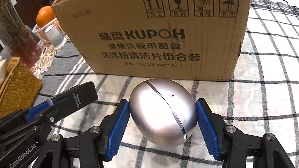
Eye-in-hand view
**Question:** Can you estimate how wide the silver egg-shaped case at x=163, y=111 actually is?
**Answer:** 5.1 centimetres

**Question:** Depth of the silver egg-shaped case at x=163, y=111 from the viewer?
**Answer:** 9.5 centimetres

